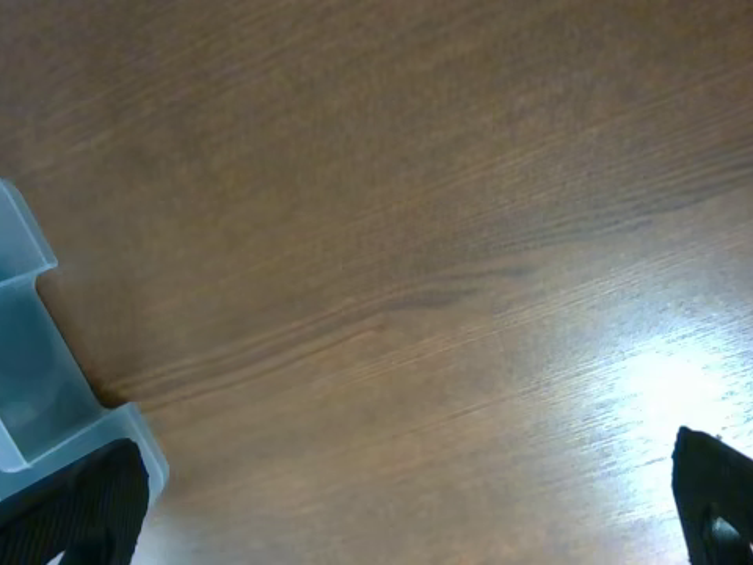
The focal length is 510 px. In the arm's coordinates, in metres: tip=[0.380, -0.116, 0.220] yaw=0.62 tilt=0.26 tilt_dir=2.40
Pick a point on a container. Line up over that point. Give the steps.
Container: pixel (3, 416)
Spot straight below the gripper: (409, 273)
Gap right in the image ≈ -0.207 m
Gap up in the image ≈ -0.066 m
Image right, in the arm's axes = (cos(yaw), sin(yaw)) = (cos(0.62), sin(0.62)) = (0.814, 0.581)
Image up, in the arm's axes = (-sin(yaw), cos(yaw)) = (-0.581, 0.814)
Move = gap right * image right + gap up * image up = -0.207 * (0.814, 0.581) + (-0.066) * (-0.581, 0.814) = (-0.130, -0.174) m
Goal = tip + move = (0.380, -0.116) + (-0.130, -0.174) = (0.250, -0.290) m
Length of the move = sqrt((-0.130)^2 + (-0.174)^2) = 0.217 m
Lined up to begin with (within 0.02 m)? 0.217 >= 0.02, so no
